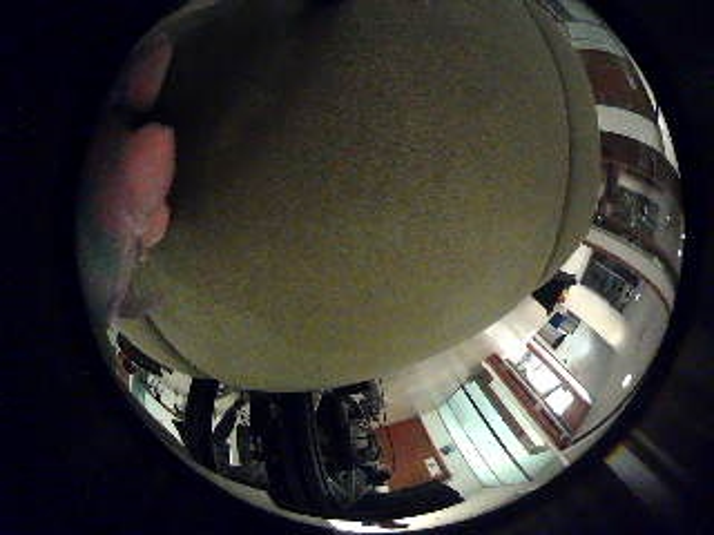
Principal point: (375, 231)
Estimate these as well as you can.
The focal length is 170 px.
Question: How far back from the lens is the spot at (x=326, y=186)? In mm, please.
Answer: Approximately 62 mm.

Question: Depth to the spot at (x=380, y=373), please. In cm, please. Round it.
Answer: Approximately 14 cm.

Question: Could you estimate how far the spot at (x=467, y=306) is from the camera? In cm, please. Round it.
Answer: Approximately 13 cm.

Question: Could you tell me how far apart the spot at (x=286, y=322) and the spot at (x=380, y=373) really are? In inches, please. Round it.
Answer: Approximately 5 in.

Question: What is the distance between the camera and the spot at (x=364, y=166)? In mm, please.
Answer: Approximately 64 mm.

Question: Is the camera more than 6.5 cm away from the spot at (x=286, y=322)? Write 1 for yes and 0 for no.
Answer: 1

